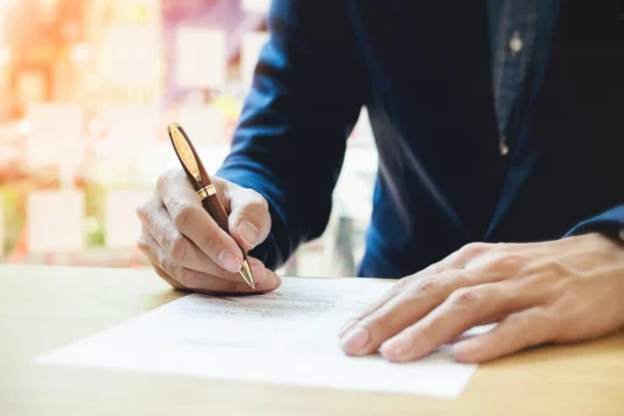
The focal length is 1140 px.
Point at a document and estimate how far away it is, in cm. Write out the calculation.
Pixel: (267, 340)
Edges: (36, 359), (483, 329)
Span in pixels = sqrt((483 - 36)^2 + (359 - 329)^2) = 448 px
Physical span ≈ 25.7 cm
Distance from the camera = focal length * physical span / span in pixels = 1140 * 25.7 / 448 = 65.4 cm
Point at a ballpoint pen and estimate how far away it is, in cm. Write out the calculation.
Pixel: (204, 187)
Edges: (170, 124), (255, 288)
Span in pixels = sqrt((255 - 170)^2 + (288 - 124)^2) = 185 px
Physical span ≈ 12.6 cm
Distance from the camera = focal length * physical span / span in pixels = 1140 * 12.6 / 185 = 77.6 cm
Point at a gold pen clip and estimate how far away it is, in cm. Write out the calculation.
Pixel: (184, 151)
Edges: (170, 124), (200, 181)
Span in pixels = sqrt((200 - 170)^2 + (181 - 124)^2) = 64 px
Physical span ≈ 4.4 cm
Distance from the camera = focal length * physical span / span in pixels = 1140 * 4.4 / 64 = 78.4 cm
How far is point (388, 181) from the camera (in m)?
1.020
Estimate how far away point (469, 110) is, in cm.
91.0
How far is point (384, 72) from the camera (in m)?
0.956
